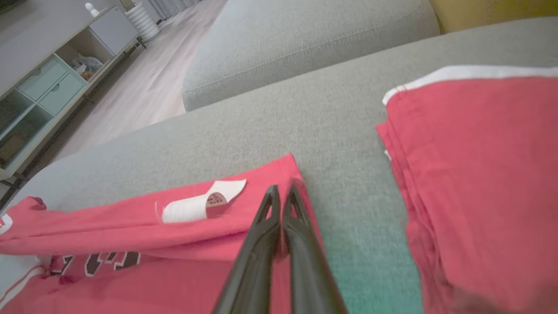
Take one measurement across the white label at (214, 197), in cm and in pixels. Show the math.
True size ≈ 7.3 cm
Edge pixels: (162, 222), (245, 183)
Size in pixels = √((245 − 162)² + (222 − 183)²) = 92 px
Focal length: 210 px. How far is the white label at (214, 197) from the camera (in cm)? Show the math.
Distance from the camera = focal length × true size / size in pixels = 210 × 7.3 / 92 = 16.7 cm
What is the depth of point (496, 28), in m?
0.221
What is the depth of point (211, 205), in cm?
16.5
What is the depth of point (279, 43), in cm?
40.6
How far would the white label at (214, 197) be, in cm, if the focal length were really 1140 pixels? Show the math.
Distance from the camera = focal length × true size / size in pixels = 1140 × 7.3 / 92 = 90.5 cm
